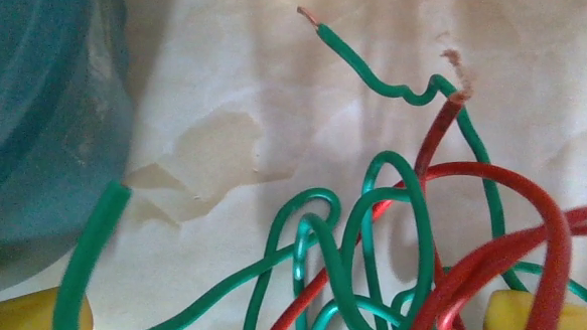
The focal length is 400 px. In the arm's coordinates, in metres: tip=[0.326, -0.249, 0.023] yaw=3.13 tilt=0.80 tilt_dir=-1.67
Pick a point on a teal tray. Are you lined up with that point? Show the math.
Teal tray: at (28, 92)
Going straight down, the gripper lands at: (284, 309)
Error right in the image ≈ -0.039 m
Error up in the image ≈ 0.027 m
Image right, in the arm's axes = (cos(yaw), sin(yaw)) = (cos(3.13), sin(3.13)) = (-1.000, 0.012)
Image up, in the arm's axes = (-sin(yaw), cos(yaw)) = (-0.012, -1.000)
Move = error right · image right + error up · image up = -0.039 · (-1.000, 0.012) + 0.027 · (-0.012, -1.000) = (0.039, -0.027) m
New position = tip + move = (0.326, -0.249) + (0.039, -0.027) = (0.365, -0.276) m
Distance to move = √(0.039² + (-0.027)²) = 0.047 m
Lined up (within 0.02 m)? 0.047 ≥ 0.02, so no
